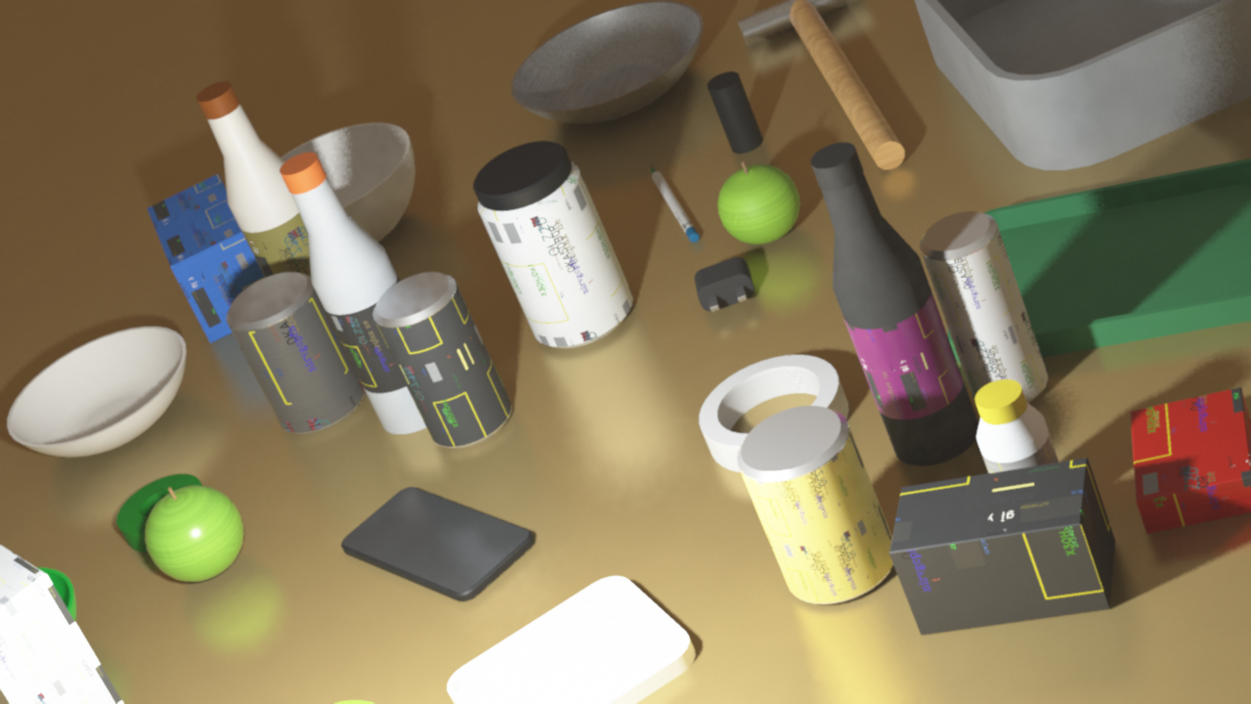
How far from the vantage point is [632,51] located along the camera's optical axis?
2507mm

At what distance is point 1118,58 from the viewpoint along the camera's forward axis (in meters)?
2.05

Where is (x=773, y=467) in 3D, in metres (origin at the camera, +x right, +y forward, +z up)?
(0.092, 1.713, -0.072)

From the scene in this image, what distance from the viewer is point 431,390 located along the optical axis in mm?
2042

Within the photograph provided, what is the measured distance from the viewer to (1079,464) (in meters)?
1.68

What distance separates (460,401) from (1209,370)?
554 millimetres

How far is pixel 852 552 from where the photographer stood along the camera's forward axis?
68.47 inches

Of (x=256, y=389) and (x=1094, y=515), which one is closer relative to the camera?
(x=1094, y=515)

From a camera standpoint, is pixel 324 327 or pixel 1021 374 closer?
pixel 1021 374

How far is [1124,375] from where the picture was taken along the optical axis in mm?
1854

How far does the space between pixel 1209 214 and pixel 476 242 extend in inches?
25.69

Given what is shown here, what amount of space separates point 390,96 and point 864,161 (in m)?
0.60

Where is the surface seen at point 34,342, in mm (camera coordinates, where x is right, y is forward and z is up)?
(-529, 2475, 8)

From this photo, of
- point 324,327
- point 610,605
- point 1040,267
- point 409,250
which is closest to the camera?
point 610,605

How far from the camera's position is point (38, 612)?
178.7 centimetres

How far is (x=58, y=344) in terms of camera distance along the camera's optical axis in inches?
96.67

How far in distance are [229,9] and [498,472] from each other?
1096mm
